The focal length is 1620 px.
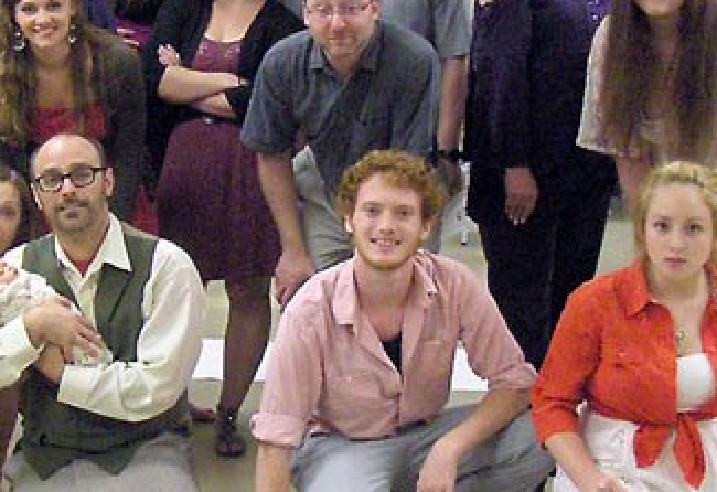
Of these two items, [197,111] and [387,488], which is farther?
[197,111]

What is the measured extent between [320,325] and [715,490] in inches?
30.5

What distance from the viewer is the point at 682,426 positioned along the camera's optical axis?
2.97 metres

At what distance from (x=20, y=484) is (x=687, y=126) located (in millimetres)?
1545

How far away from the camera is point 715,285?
301 centimetres

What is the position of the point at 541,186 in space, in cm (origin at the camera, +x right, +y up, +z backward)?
(41, 13, -368)

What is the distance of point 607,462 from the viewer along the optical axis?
2996mm

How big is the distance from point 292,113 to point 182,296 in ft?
2.02

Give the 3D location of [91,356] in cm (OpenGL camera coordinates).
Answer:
(-51, -21, -306)

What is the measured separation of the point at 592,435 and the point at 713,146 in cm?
75

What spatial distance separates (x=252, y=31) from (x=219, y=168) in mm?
333

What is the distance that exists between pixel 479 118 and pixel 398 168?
748 mm

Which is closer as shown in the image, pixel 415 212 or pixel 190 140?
pixel 415 212

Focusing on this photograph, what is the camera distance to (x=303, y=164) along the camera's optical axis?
375 centimetres

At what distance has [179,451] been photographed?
3207 millimetres

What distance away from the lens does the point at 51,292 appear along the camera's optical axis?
9.97ft

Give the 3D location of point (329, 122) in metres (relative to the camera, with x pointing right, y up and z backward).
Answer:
(-0.06, 0.27, -3.54)

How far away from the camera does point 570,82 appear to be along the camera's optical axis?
3644mm

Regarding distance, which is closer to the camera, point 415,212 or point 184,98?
point 415,212

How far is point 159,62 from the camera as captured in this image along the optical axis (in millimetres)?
3806

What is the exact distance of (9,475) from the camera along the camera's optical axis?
3.21 metres
